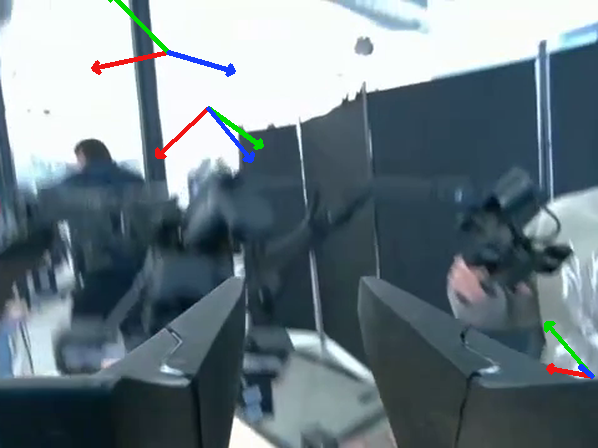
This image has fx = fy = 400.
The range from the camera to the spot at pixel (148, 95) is 0.79 m.
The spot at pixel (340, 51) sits 3.10 m from the camera.
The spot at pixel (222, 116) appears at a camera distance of 3.32 m.
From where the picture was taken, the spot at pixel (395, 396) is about 0.08 m away.
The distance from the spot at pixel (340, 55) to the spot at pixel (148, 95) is 2.61 m.
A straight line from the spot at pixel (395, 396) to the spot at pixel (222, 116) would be 3.44 m long.
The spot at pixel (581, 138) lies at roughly 1.90 m from the camera.
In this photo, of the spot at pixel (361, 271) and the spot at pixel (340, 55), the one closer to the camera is the spot at pixel (361, 271).
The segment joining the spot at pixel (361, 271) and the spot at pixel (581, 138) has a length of 1.31 m.
